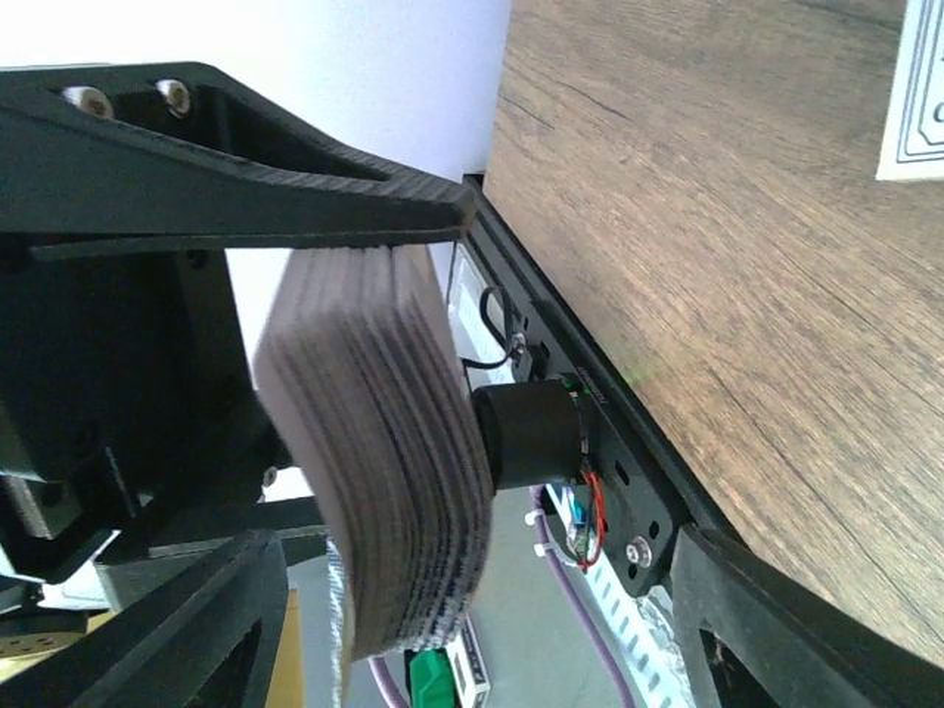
alignment move for the white face-up card @ (918, 89)? Reply in plain English. The alignment correction needed for the white face-up card @ (918, 89) in the end effector's frame is 4.4 inches right and 2.8 inches up.
find the forward offset of the white face-up card @ (918, 89) from the fingertips along the tool axis
Reply in plain English. In the gripper's forward direction, the gap from the tips to the white face-up card @ (918, 89) measures 3.5 inches.
